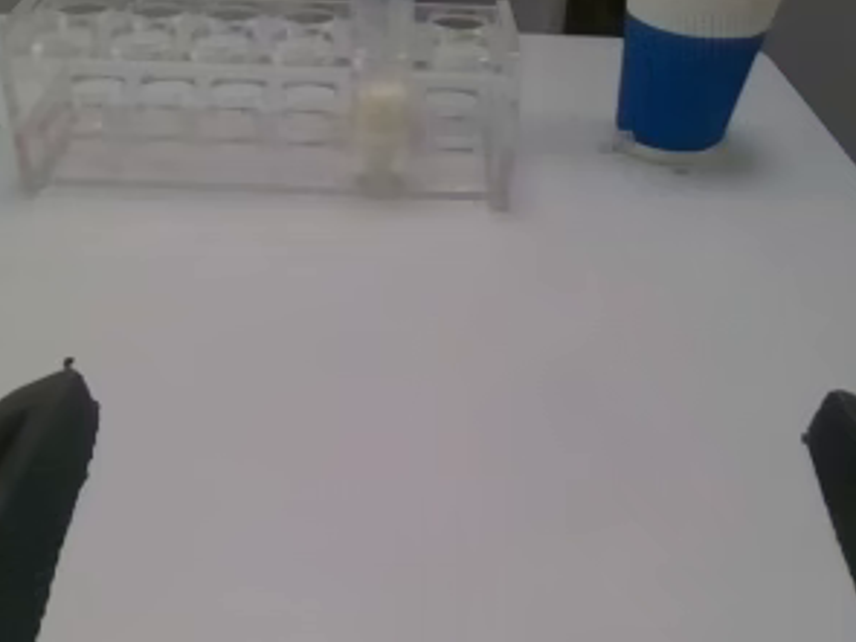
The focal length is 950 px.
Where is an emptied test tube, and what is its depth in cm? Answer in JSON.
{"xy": [390, 91], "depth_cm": 43.4}
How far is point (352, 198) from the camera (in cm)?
46.1
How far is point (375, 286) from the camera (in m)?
0.406
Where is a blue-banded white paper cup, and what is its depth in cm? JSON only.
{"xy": [700, 18], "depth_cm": 44.6}
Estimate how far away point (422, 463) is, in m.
0.327
